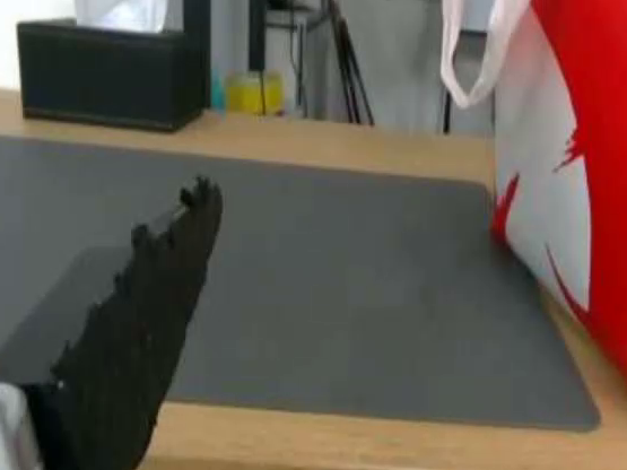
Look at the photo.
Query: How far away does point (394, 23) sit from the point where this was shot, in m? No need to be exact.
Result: 2.95 m
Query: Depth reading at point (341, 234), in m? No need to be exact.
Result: 0.49 m
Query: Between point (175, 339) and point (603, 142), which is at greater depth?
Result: point (603, 142)
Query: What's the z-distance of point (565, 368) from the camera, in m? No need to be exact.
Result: 0.32 m
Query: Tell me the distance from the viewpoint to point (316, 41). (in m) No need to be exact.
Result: 2.28 m
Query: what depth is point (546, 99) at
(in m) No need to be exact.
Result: 0.31 m
